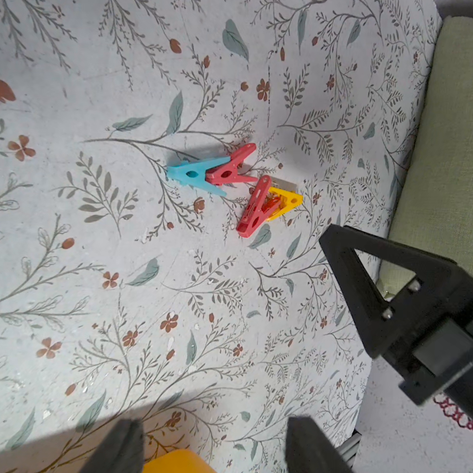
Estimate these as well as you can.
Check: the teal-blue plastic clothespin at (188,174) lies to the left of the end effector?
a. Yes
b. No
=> a.
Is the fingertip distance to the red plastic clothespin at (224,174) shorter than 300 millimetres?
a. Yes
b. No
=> a.
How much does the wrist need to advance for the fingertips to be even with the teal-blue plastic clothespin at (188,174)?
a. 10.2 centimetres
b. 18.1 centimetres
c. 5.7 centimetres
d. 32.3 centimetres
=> b.
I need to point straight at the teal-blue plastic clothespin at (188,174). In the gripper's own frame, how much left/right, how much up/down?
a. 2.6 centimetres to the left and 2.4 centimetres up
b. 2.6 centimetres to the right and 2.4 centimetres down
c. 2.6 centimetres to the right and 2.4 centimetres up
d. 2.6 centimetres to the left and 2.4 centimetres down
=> a.
